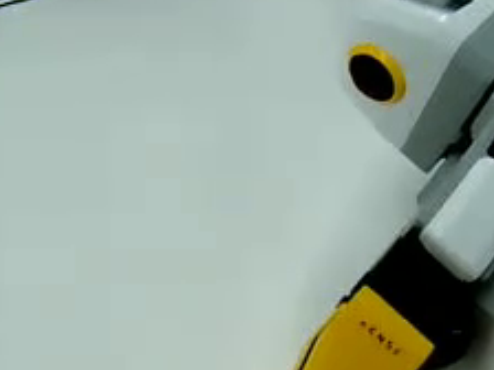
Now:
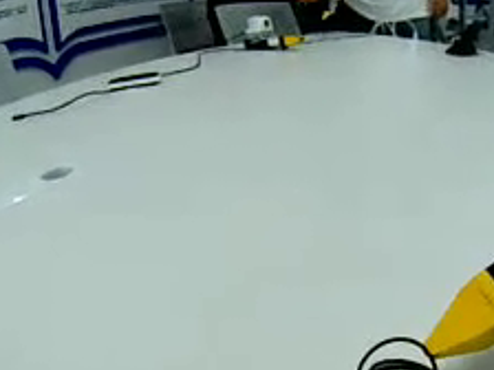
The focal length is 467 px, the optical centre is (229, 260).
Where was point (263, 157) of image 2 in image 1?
[164, 53]
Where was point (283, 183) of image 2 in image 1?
[195, 78]
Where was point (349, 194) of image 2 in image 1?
[276, 84]
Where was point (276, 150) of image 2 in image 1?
[179, 45]
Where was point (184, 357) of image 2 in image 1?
[119, 309]
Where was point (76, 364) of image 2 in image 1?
out of view
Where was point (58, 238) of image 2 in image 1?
out of view
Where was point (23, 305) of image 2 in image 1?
out of view
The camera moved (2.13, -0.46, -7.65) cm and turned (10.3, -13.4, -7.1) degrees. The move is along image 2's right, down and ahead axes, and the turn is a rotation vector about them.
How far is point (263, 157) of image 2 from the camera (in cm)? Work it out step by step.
Match in image 1: (164, 53)
Lens distortion: too large to triangulate
Depth by eye ≈ 53.4 cm
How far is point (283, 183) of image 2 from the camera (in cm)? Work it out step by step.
Match in image 1: (195, 78)
Lens distortion: too large to triangulate
Depth by eye ≈ 46.7 cm
